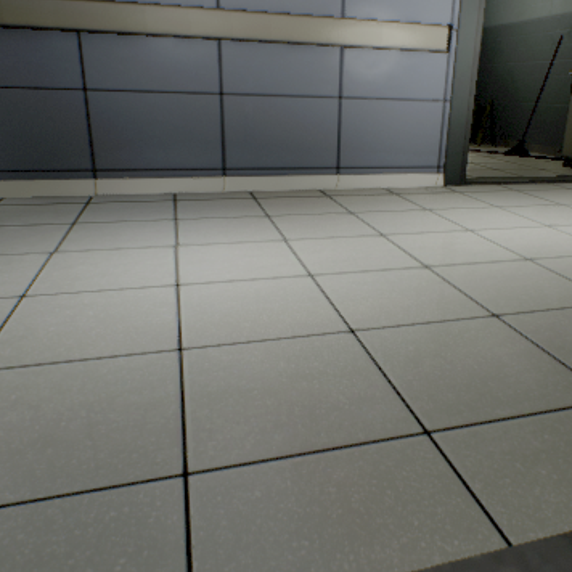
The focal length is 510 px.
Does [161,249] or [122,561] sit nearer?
[122,561]

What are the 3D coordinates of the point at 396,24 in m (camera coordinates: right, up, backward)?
(0.75, 1.78, -3.33)

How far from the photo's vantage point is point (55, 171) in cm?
333

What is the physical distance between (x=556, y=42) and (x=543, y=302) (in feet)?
17.8

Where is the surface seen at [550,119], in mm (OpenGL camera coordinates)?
(3244, 2048, -5916)

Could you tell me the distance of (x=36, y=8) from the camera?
294 cm

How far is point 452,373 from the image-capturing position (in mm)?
1324

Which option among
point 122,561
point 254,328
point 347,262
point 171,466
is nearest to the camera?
point 122,561

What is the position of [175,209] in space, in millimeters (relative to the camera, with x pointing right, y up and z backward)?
(-629, 456, -3051)

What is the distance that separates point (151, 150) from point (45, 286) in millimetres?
1727

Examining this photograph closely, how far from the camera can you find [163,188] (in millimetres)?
3476

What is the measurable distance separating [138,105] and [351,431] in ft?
9.24

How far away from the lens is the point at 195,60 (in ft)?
10.6

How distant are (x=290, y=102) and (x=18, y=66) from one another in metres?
1.62

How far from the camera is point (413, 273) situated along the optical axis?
2.03 m

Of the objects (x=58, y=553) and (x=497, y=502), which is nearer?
(x=58, y=553)

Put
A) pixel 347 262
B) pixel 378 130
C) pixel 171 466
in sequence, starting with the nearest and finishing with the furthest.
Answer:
pixel 171 466 < pixel 347 262 < pixel 378 130

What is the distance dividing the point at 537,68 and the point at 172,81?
498 cm

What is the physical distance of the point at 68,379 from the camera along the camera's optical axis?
133cm

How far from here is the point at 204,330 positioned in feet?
5.17

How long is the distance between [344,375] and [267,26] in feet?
8.73

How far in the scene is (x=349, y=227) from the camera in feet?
8.86

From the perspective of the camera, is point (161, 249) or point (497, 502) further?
point (161, 249)
